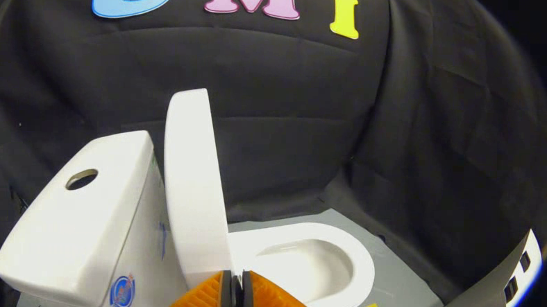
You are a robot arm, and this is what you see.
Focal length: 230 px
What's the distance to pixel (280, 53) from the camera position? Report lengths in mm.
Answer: 772 mm
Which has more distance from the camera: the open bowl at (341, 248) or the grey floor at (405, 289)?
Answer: the grey floor
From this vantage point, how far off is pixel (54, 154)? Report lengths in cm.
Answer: 55.5 cm
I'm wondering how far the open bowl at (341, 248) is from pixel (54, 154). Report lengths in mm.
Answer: 1024 mm
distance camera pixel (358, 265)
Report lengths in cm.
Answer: 44.8 cm
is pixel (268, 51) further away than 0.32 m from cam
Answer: yes
